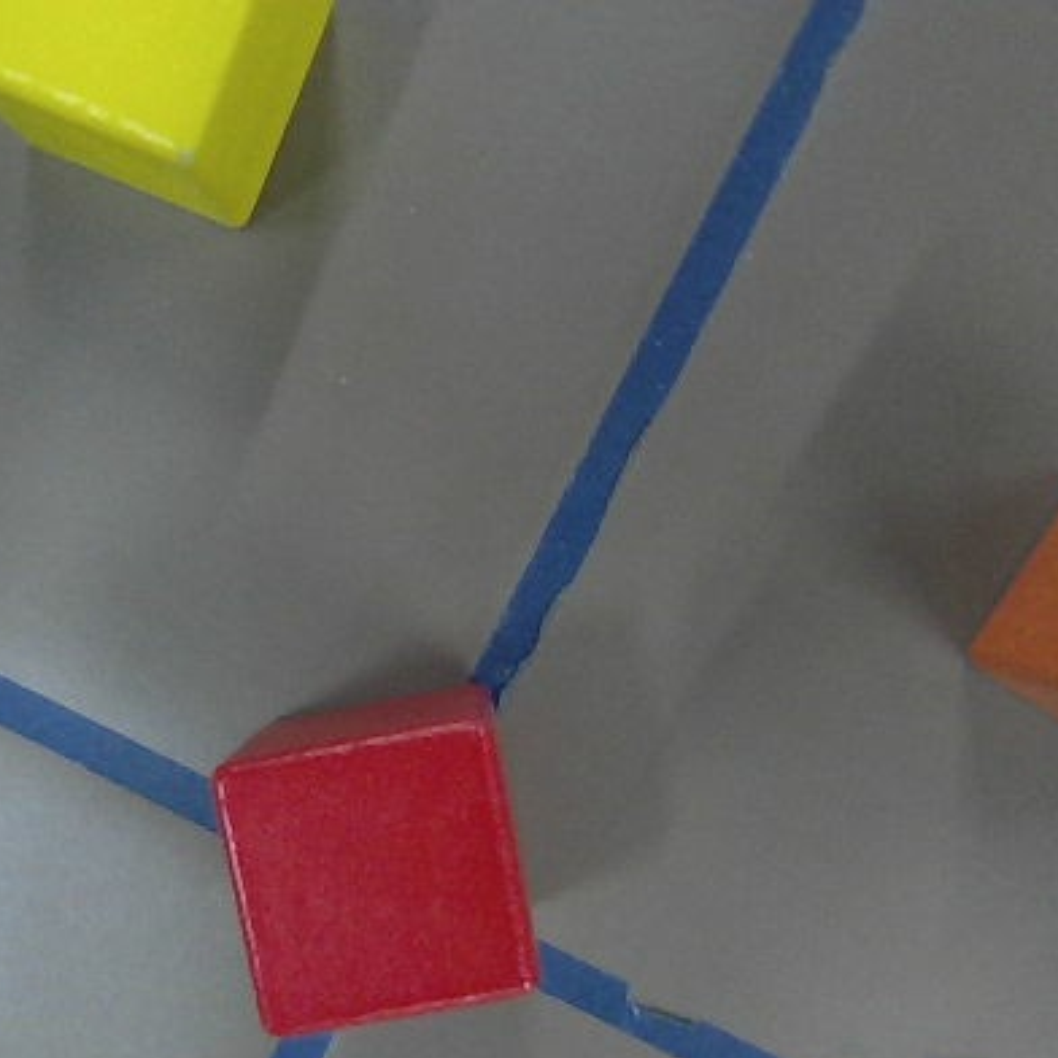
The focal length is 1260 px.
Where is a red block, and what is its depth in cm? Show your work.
Position in the image: (368, 835)
Opposite edges: (236, 888), (514, 836)
Size in the image = √((514 − 236)² + (888 − 836)²) = 283 px
Real size ≈ 4.8 cm
Distance = focal length × real size ÷ size in the image = 1260 × 4.8 ÷ 283 = 21.4 cm
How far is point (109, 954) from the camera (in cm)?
26.8
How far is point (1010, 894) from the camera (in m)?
0.258
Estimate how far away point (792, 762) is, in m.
0.258
